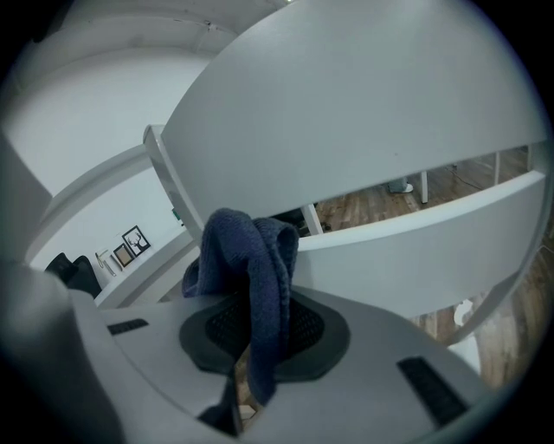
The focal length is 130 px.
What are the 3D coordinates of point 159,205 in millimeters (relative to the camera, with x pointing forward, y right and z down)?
(880, -920, -128)

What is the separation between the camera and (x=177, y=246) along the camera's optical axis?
194mm

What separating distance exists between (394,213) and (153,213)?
2.01 m

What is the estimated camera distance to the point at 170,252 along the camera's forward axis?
184mm

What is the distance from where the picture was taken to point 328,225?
1227mm

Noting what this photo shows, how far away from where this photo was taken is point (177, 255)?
206 millimetres

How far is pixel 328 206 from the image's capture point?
1617 millimetres

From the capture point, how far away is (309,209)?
588 mm

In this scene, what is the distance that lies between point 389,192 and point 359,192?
38.8cm

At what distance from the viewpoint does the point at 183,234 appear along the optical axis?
201 millimetres

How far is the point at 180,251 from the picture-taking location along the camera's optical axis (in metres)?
0.21

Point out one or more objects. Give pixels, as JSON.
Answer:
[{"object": "cloth", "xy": [252, 259]}, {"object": "broad top rail", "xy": [364, 130]}]

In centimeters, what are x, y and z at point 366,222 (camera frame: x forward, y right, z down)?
(101.7, 83.8, 0.8)

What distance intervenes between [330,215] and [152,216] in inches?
67.80
